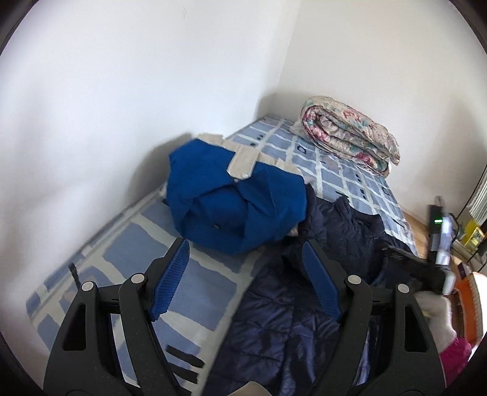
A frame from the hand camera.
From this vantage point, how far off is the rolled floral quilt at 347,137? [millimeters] 985mm
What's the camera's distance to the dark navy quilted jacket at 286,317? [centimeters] 28.3cm
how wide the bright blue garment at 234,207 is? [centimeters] 28.5cm
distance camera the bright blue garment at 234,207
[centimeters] 36.6cm
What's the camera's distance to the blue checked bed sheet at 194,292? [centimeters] 30.1cm
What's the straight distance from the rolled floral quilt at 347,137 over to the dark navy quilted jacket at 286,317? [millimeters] 1063mm
